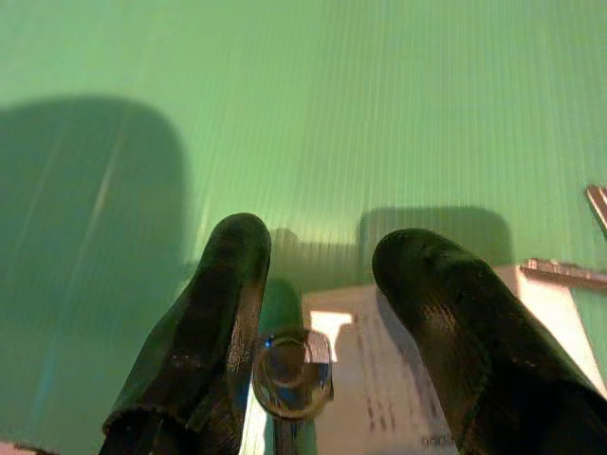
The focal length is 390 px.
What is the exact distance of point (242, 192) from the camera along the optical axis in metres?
0.140

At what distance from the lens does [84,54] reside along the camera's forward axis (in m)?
0.175

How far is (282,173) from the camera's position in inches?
5.54

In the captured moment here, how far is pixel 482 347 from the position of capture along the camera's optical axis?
0.062 meters

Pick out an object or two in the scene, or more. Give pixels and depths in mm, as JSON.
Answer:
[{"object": "white card", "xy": [417, 380], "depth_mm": 99}, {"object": "hook", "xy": [292, 373], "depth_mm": 105}]

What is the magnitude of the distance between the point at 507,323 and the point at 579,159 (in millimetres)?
95

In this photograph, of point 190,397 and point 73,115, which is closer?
point 190,397

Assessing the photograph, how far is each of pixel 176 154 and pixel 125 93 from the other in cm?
4.2

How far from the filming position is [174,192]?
144 mm

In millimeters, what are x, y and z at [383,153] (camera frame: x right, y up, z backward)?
(29, 26, -138)

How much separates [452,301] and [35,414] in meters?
0.131

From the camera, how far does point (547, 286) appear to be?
0.369 ft

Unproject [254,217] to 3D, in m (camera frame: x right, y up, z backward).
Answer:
(-0.012, 0.002, -0.099)

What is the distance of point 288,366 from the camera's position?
0.345 ft

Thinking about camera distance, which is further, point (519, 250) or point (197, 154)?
point (197, 154)

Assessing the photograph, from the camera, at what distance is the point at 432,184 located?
0.131 m

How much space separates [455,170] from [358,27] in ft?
0.244

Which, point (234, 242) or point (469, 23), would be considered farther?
point (469, 23)
